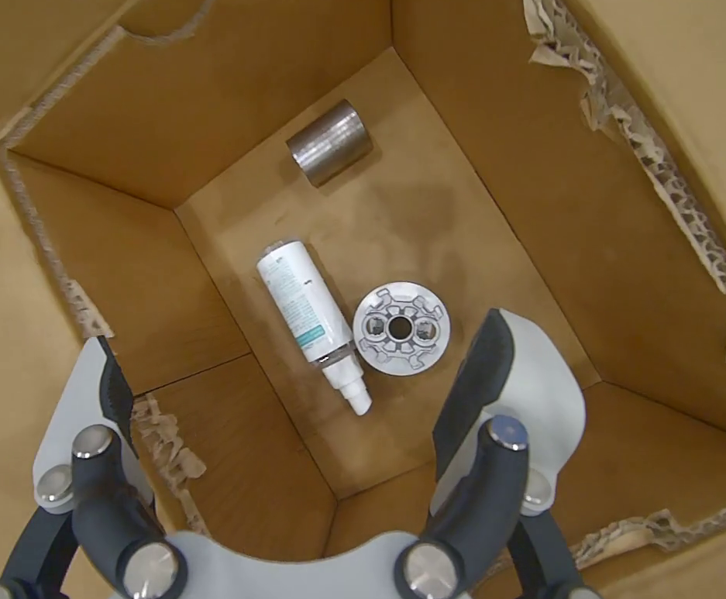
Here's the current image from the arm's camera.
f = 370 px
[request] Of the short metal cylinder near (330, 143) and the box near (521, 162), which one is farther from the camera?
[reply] the short metal cylinder
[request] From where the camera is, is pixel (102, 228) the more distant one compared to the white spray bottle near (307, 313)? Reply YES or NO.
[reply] NO
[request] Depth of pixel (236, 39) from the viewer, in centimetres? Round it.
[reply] around 19 centimetres
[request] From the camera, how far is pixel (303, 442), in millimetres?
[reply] around 303 millimetres
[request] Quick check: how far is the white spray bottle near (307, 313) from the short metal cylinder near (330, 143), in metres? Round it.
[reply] around 0.12 metres
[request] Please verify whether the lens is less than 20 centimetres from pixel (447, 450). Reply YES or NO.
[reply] YES
